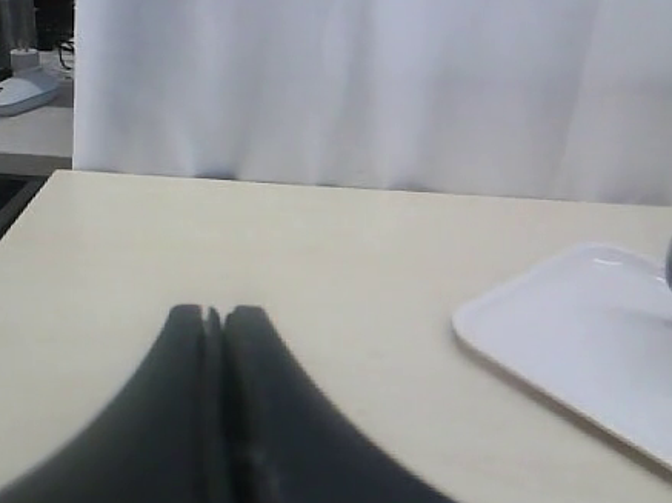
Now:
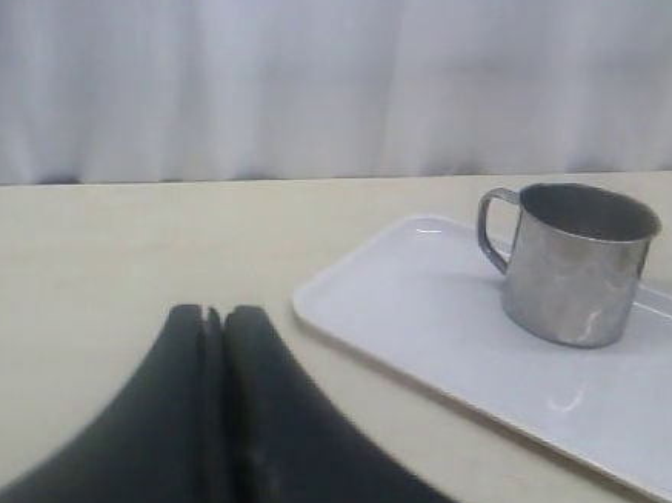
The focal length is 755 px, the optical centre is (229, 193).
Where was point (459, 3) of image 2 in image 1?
[661, 18]
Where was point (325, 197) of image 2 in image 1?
[489, 215]
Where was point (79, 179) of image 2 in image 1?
[236, 175]
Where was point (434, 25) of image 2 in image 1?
[630, 40]
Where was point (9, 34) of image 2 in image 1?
[185, 31]
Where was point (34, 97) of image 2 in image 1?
[202, 93]
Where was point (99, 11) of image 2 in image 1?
[272, 12]
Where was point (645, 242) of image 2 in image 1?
out of view
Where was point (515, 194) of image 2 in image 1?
out of view
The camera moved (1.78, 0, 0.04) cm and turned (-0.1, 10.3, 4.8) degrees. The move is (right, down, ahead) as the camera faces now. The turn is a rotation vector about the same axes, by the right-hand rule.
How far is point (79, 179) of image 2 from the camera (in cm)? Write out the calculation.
In image 1: (236, 175)
Lens distortion: small
With the camera's turn undone = (236, 175) rotated by (0.1, -10.3, -4.8) degrees = (98, 179)
Disparity in x = 98 - 79 = 19 px
Pixels from centre = 98 - 229 = -131 px
Depth = (focal length * move right - pixels from centre * move ahead) / disparity = (755 * 1.78 - (-131) * 0.04) / 19 = (1343.9 - (-5.24)) / 19 = 1349.14 / 19 = 71.0 cm
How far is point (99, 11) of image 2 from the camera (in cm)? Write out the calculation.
In image 1: (272, 12)
Lens distortion: small
With the camera's turn undone = (272, 12) rotated by (0.1, -10.3, -4.8) degrees = (120, 12)
Disparity in x = 120 - 99 = 21 px
Pixels from centre = 120 - 229 = -109 px
Depth = (focal length * move right - pixels from centre * move ahead) / disparity = (755 * 1.78 - (-109) * 0.04) / 21 = (1343.9 - (-4.36)) / 21 = 1348.26 / 21 = 64.2 cm
